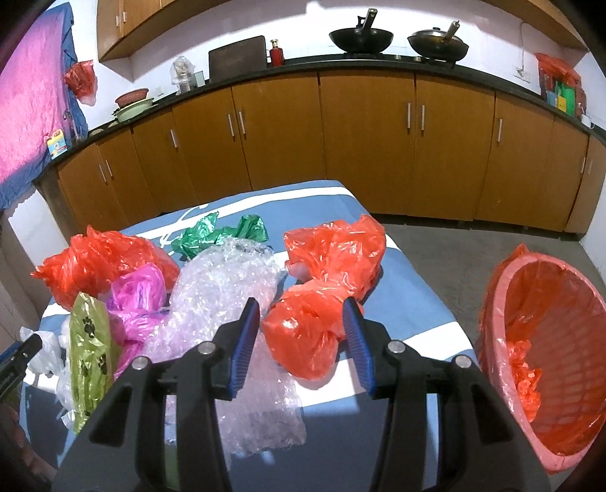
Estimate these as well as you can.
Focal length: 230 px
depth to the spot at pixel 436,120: 71.6 centimeters
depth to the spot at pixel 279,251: 25.2 centimeters
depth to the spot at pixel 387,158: 88.6 centimeters
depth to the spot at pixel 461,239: 94.9 centimeters
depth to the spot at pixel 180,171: 113.8 centimeters
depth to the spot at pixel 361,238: 17.0 centimeters
